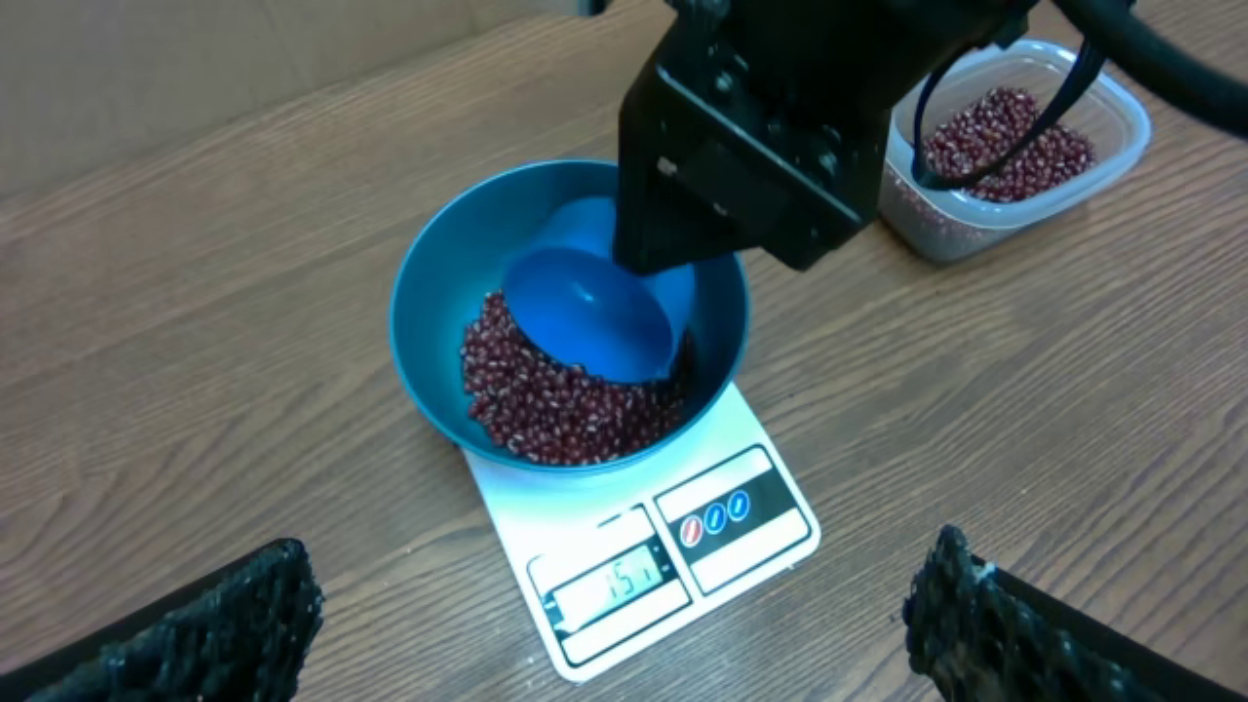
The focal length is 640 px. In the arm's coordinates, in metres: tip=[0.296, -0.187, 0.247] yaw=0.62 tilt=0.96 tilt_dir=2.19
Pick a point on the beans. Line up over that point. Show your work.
Beans: pixel (552, 398)
Spot straight below the gripper: (617, 661)
Gap right in the image ≈ -0.034 m
Gap up in the image ≈ 0.118 m
Image right, in the arm's axes = (cos(yaw), sin(yaw)) = (cos(0.62), sin(0.62)) = (0.814, 0.581)
Image up, in the arm's axes = (-sin(yaw), cos(yaw)) = (-0.581, 0.814)
Move = gap right * image right + gap up * image up = -0.034 * (0.814, 0.581) + 0.118 * (-0.581, 0.814) = (-0.096, 0.076) m
Goal = tip + move = (0.296, -0.187) + (-0.096, 0.076) = (0.200, -0.111) m
Length of the move = sqrt((-0.096)^2 + 0.076^2) = 0.122 m
Lined up before the move (within 0.02 m)? 0.122 >= 0.02, so no
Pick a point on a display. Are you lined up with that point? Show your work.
Display: pixel (615, 582)
Spot straight below the gripper: (617, 661)
Gap right in the image ≈ -0.002 m
Gap up in the image ≈ 0.036 m
Image right, in the arm's axes = (cos(yaw), sin(yaw)) = (cos(0.62), sin(0.62)) = (0.814, 0.581)
Image up, in the arm's axes = (-sin(yaw), cos(yaw)) = (-0.581, 0.814)
Move = gap right * image right + gap up * image up = -0.002 * (0.814, 0.581) + 0.036 * (-0.581, 0.814) = (-0.023, 0.028) m
Goal = tip + move = (0.296, -0.187) + (-0.023, 0.028) = (0.273, -0.159) m
Length of the move = sqrt((-0.023)^2 + 0.028^2) = 0.036 m
Lined up (within 0.02 m)? 0.036 >= 0.02, so no
